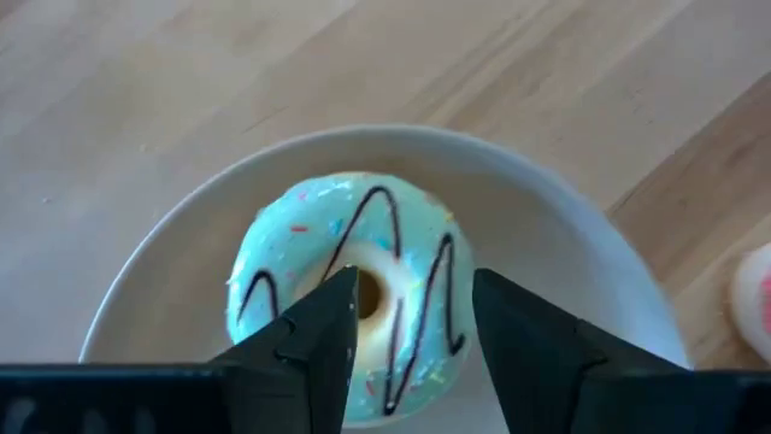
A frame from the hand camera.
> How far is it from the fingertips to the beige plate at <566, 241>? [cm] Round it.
8 cm away.
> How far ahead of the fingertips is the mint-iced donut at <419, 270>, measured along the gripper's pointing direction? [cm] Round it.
1 cm ahead.
